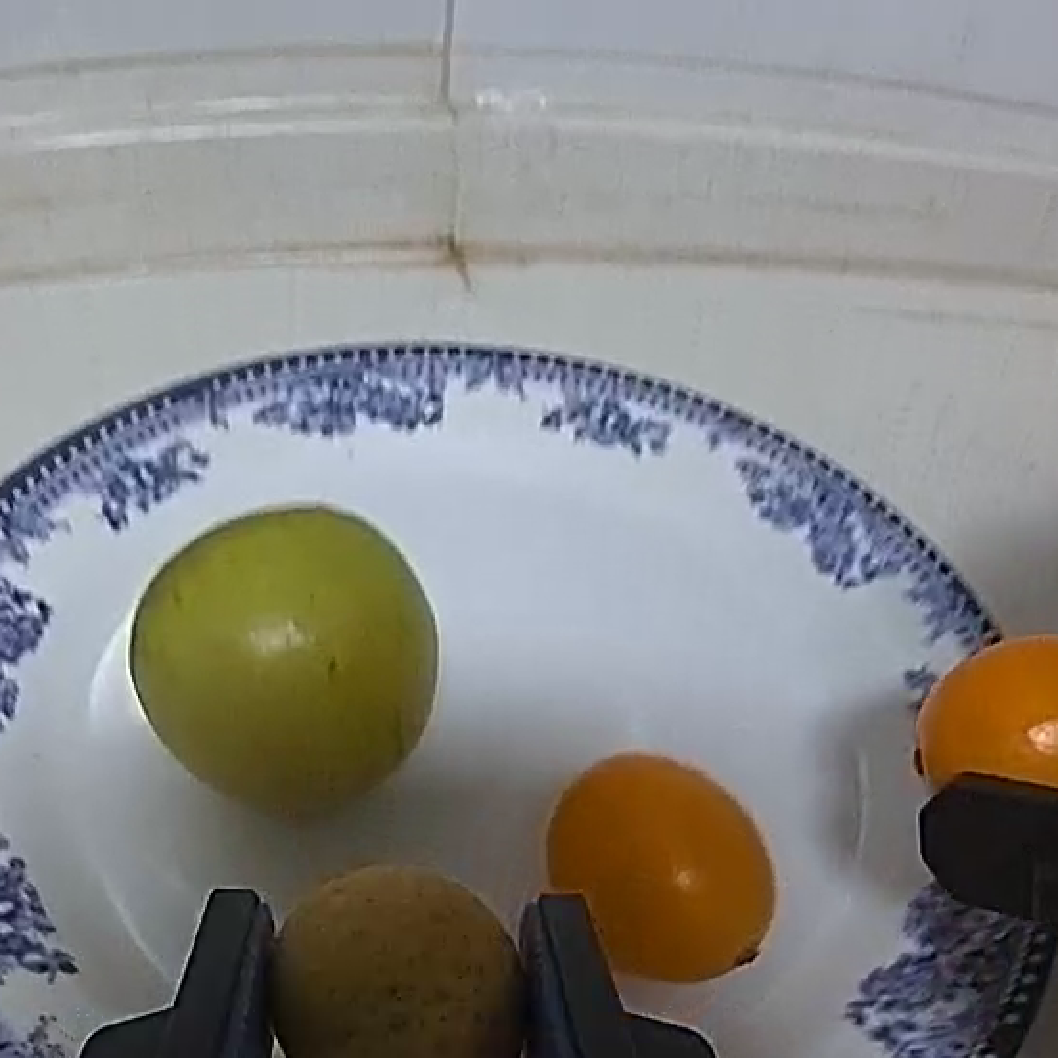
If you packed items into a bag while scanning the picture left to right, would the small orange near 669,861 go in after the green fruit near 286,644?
Yes.
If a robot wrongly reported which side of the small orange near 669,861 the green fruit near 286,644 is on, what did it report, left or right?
Right.
